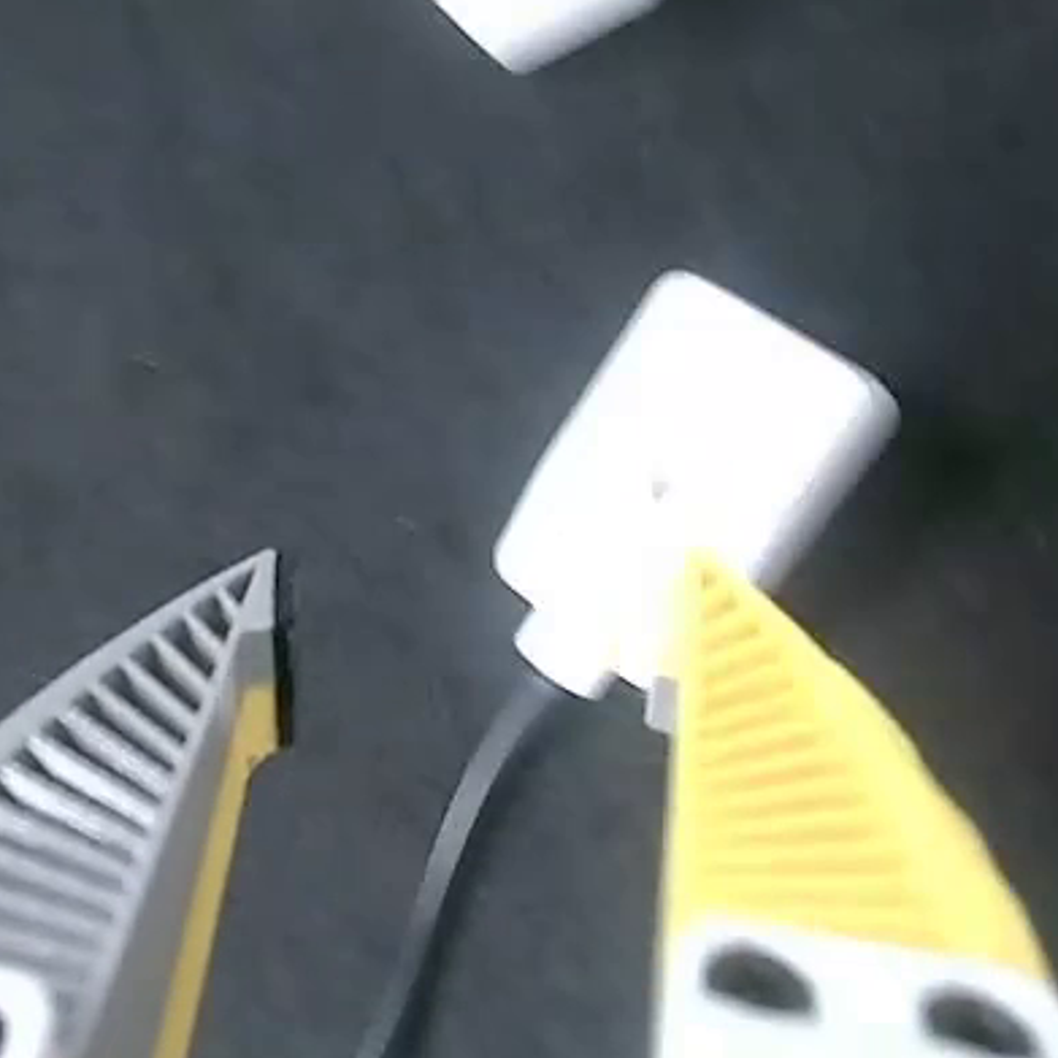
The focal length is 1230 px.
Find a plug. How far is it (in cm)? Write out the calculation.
Position in the image: (721, 431)
Endpoints: (558, 680), (792, 329)
Span in pixels = sqrt((792 - 558)^2 + (680 - 329)^2) = 422 px
Actual span ≈ 5.5 cm
Distance = focal length * actual span / span in pixels = 1230 * 5.5 / 422 = 16.0 cm
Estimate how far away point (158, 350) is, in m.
0.238
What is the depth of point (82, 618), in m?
0.235
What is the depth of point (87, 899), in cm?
8.4
